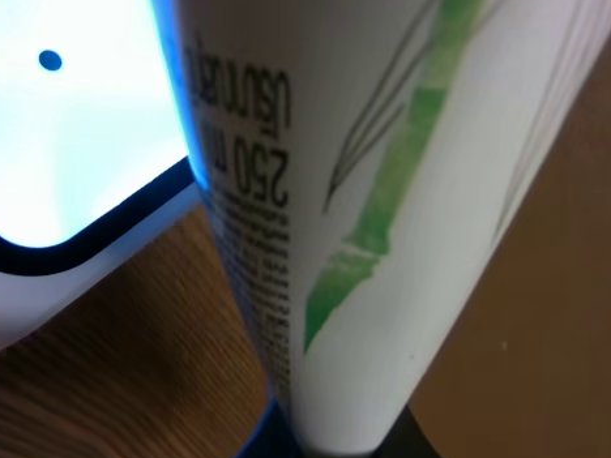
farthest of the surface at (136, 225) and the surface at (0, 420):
the surface at (0, 420)
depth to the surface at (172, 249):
7.9 inches
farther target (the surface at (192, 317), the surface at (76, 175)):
the surface at (192, 317)
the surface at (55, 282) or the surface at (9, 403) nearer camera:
the surface at (55, 282)
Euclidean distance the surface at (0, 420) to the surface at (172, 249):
3.4 inches
